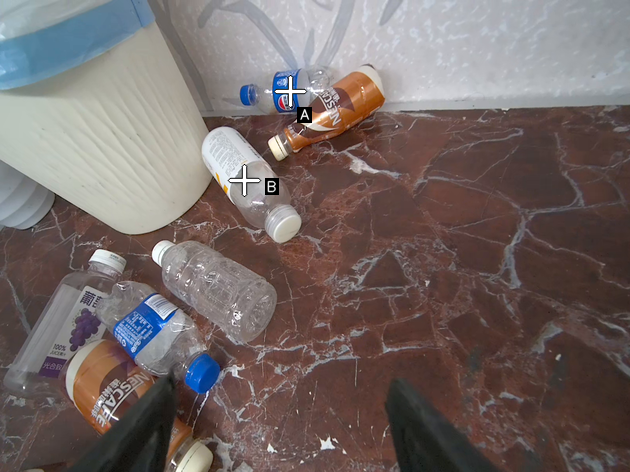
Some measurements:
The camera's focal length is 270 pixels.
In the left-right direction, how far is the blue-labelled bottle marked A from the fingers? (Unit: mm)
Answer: 24 millimeters to the right
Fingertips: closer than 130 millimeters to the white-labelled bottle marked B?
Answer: no
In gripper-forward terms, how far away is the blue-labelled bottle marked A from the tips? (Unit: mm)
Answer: about 396 millimeters
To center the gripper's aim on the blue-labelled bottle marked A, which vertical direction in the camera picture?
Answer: up
